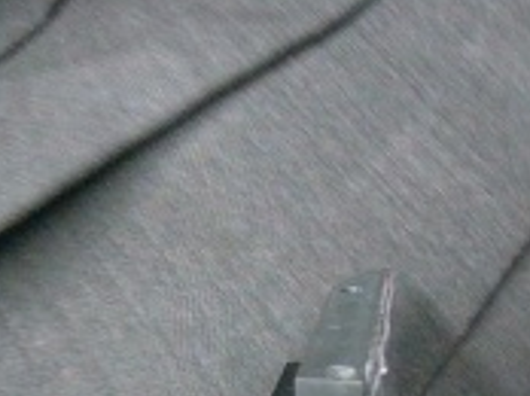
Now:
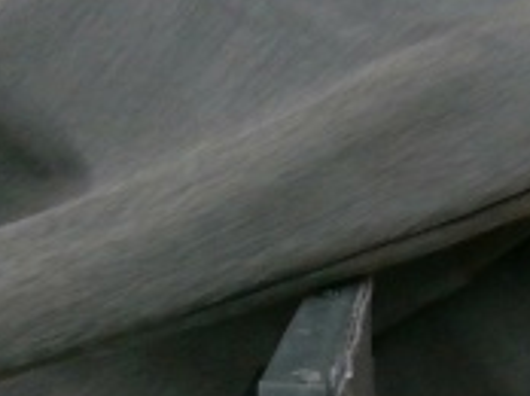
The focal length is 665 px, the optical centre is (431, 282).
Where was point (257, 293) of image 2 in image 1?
moved
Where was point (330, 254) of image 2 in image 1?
moved
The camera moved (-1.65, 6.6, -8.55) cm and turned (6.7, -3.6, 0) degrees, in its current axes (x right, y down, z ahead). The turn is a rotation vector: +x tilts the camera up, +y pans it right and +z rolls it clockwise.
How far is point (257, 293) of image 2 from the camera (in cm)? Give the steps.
Match in image 1: it moved, so can't triangulate
Depth ≈ 10.8 cm
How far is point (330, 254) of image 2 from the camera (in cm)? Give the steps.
Match in image 1: it moved, so can't triangulate
Depth ≈ 10.3 cm
